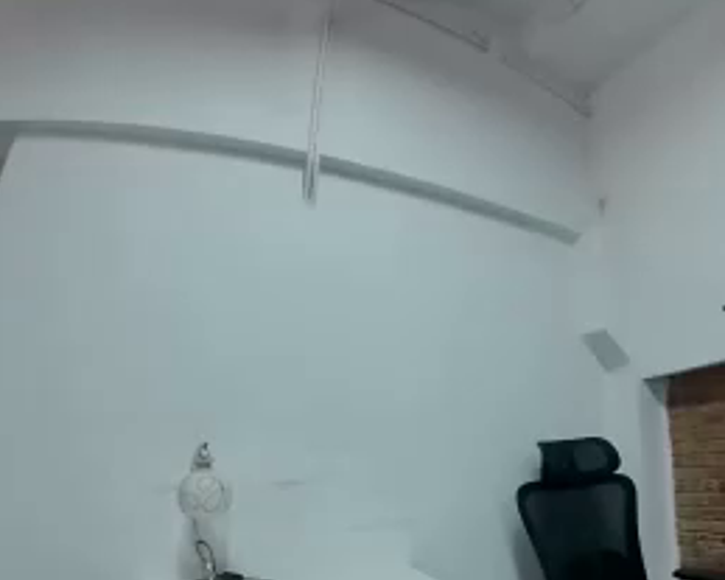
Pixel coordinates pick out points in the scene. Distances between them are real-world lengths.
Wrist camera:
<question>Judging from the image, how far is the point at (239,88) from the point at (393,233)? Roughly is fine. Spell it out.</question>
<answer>eighty-one centimetres</answer>
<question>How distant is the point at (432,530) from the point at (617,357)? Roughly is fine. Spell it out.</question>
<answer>one hundred seventeen centimetres</answer>
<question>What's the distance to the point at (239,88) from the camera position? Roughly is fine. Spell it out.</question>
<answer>one hundred sixty-six centimetres</answer>
